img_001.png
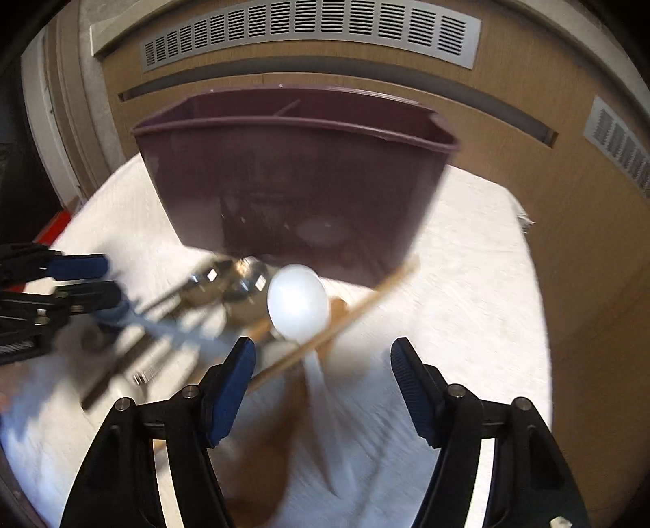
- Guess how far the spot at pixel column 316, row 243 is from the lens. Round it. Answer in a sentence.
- The camera sees the spot at pixel column 316, row 243 at a depth of 5in.
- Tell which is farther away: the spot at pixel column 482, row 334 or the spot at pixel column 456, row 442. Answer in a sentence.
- Of the pair the spot at pixel column 482, row 334 and the spot at pixel column 456, row 442, the one farther out is the spot at pixel column 482, row 334.
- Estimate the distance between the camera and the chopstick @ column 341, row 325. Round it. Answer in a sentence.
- In camera coordinates, the chopstick @ column 341, row 325 has a depth of 5in.
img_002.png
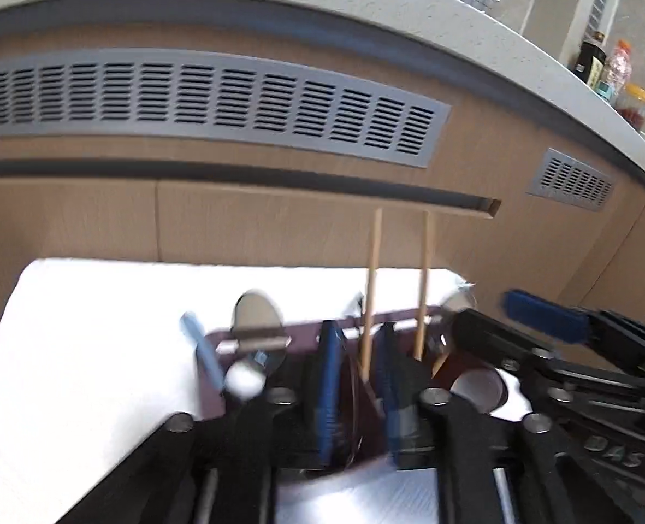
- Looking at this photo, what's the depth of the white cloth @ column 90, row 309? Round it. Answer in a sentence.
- From where the picture was taken, the white cloth @ column 90, row 309 is about 10in away.
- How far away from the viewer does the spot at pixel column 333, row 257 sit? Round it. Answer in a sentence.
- The spot at pixel column 333, row 257 lies at roughly 16in from the camera.
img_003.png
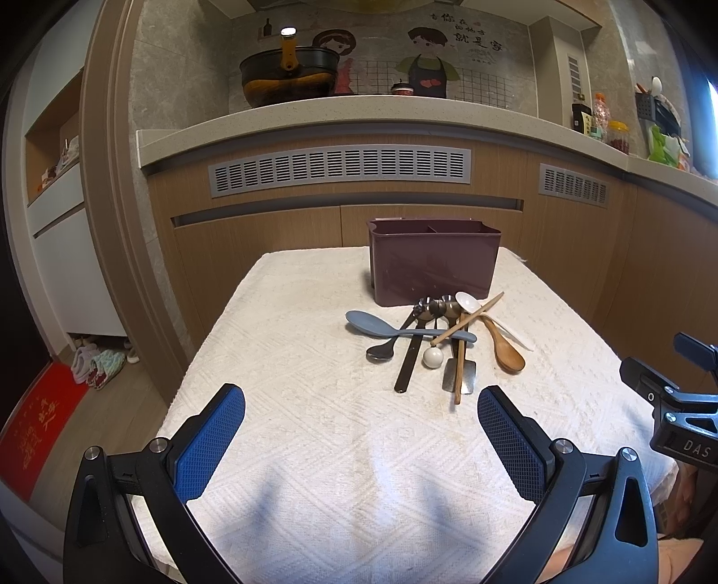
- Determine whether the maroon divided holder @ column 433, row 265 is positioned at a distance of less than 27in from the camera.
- Yes.
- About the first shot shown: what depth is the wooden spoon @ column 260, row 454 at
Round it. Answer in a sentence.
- The z-distance from the camera to the wooden spoon @ column 260, row 454 is 4in.
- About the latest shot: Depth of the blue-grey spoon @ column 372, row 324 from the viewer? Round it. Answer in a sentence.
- Measured from the camera, the blue-grey spoon @ column 372, row 324 is 13in away.
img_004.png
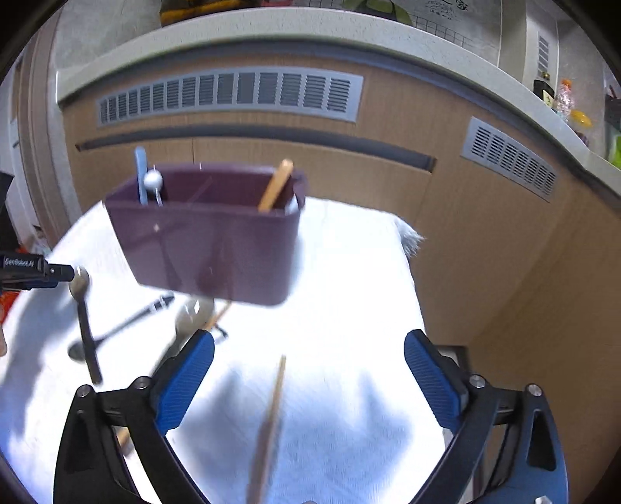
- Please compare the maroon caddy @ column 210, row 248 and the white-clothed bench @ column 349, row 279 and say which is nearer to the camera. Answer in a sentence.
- Comparing the maroon caddy @ column 210, row 248 and the white-clothed bench @ column 349, row 279, the smaller distance from the camera belongs to the maroon caddy.
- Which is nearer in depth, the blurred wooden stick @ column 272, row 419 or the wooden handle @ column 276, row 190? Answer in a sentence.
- Comparing the blurred wooden stick @ column 272, row 419 with the wooden handle @ column 276, row 190, the nearer to the camera is the blurred wooden stick.
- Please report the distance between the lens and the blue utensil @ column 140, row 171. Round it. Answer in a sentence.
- From where the picture was taken, the blue utensil @ column 140, row 171 is about 7in away.
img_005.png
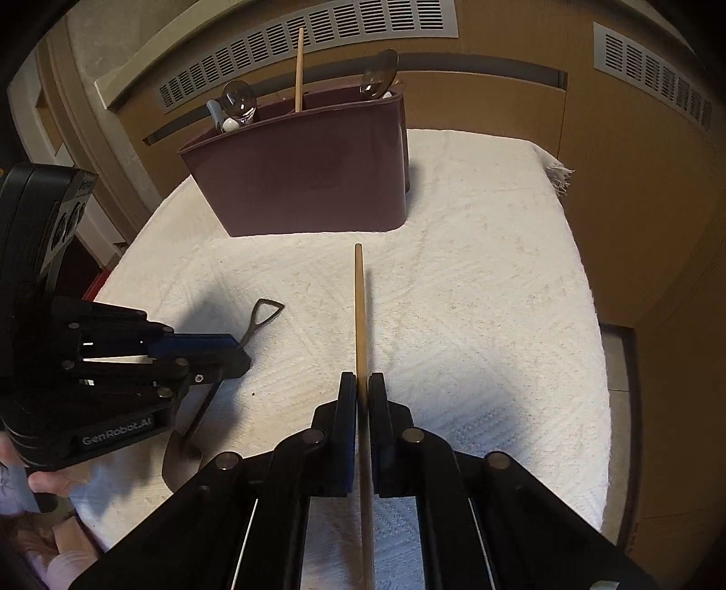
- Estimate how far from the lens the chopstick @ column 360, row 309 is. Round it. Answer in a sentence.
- Along the camera's viewing axis, the chopstick @ column 360, row 309 is 6in out.
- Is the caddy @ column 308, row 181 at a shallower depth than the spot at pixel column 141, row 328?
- No.
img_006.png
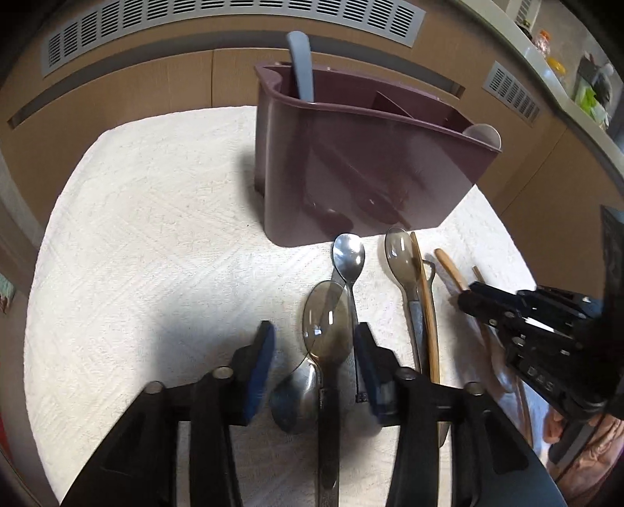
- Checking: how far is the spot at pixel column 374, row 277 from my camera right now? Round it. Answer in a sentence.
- Seen from the camera, the spot at pixel column 374, row 277 lies at a depth of 6in.
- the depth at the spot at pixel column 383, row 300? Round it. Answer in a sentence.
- In camera coordinates, the spot at pixel column 383, row 300 has a depth of 6in.
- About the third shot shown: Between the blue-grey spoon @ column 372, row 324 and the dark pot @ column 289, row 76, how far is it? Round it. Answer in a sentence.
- The dark pot @ column 289, row 76 and the blue-grey spoon @ column 372, row 324 are 26in apart.
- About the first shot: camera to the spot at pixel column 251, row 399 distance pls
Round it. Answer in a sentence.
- The camera sees the spot at pixel column 251, row 399 at a depth of 4in.
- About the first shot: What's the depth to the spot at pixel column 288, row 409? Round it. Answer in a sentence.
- The depth of the spot at pixel column 288, row 409 is 4in.
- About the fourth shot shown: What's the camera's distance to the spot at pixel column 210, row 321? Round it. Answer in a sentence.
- The distance from the camera to the spot at pixel column 210, row 321 is 7in.
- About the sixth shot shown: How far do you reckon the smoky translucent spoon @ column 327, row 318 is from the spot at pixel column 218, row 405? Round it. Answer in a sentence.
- A straight line from the smoky translucent spoon @ column 327, row 318 to the spot at pixel column 218, row 405 would be 3in long.
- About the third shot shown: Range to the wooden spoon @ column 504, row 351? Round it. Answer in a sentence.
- The photo places the wooden spoon @ column 504, row 351 at a depth of 11in.
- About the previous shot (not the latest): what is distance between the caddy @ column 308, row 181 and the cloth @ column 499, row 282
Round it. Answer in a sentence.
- Going straight from the caddy @ column 308, row 181 to the cloth @ column 499, row 282 covers 5in.
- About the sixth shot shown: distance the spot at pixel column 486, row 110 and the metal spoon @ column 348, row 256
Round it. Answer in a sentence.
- The distance from the spot at pixel column 486, row 110 to the metal spoon @ column 348, row 256 is 19in.
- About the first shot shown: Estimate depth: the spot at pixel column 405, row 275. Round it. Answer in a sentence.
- Seen from the camera, the spot at pixel column 405, row 275 lies at a depth of 6in.
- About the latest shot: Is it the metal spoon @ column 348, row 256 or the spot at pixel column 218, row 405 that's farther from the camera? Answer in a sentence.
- Between the metal spoon @ column 348, row 256 and the spot at pixel column 218, row 405, the more distant from the lens is the metal spoon @ column 348, row 256.
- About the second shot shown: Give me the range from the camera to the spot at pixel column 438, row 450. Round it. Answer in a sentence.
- From where the picture was taken, the spot at pixel column 438, row 450 is about 3in away.
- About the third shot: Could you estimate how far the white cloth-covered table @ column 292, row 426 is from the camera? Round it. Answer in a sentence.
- The depth of the white cloth-covered table @ column 292, row 426 is 8in.
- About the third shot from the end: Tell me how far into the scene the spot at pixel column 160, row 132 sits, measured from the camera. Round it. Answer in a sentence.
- The spot at pixel column 160, row 132 lies at roughly 13in from the camera.
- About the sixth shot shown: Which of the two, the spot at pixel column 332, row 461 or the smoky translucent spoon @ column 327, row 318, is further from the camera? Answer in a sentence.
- Of the pair the spot at pixel column 332, row 461 and the smoky translucent spoon @ column 327, row 318, the one farther out is the smoky translucent spoon @ column 327, row 318.
